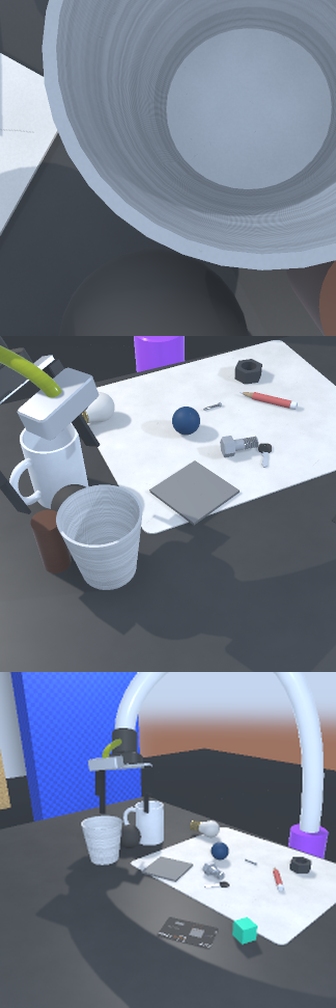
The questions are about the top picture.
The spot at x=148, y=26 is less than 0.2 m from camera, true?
Yes.
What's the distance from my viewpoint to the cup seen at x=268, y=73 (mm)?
~191 mm.
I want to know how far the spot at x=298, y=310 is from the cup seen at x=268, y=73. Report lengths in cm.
~8.1 cm.
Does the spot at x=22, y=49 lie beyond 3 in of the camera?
Yes.
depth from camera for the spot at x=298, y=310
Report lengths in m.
~0.190 m.
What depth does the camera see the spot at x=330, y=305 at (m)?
~0.121 m.
